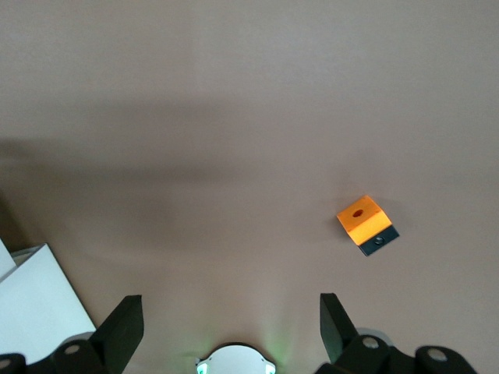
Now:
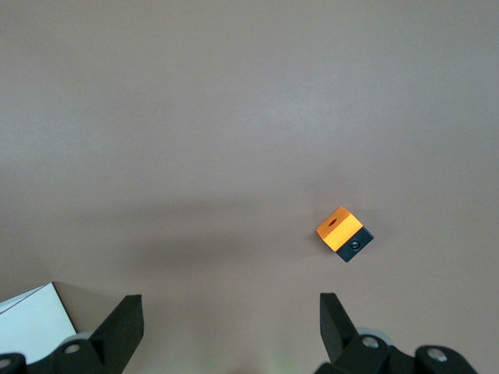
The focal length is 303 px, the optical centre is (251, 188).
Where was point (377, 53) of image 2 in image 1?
[447, 26]
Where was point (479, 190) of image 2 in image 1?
out of view
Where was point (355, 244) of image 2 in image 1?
[379, 240]
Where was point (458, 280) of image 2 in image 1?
[462, 273]
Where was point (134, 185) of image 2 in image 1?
[143, 151]
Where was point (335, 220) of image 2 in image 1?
[361, 211]
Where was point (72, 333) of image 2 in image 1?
[72, 295]
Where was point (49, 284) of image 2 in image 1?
[44, 246]
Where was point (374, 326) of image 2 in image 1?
[374, 306]
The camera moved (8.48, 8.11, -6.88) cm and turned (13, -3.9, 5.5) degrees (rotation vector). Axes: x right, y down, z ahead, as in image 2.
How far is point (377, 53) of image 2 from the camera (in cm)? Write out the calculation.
Match in image 1: (447, 26)
Lens distortion: small
Without the rotation = (447, 26) rotated by (-13, 3.9, -5.5) degrees = (444, 84)
Parallax in x = 444 - 377 = 67 px
Pixels from centre = 444 - 251 = 193 px
Depth = (focal length * move right - pixels from centre * move ahead) / parallax = (303 * 8.48 - 193 * (-6.88)) / 67 = (2569.44 - (-1327.84)) / 67 = 3897.28 / 67 = 58.2 cm
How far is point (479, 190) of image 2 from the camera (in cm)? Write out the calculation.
Match in image 1: out of view, so can't triangulate
Estimated depth ≈ 60.9 cm
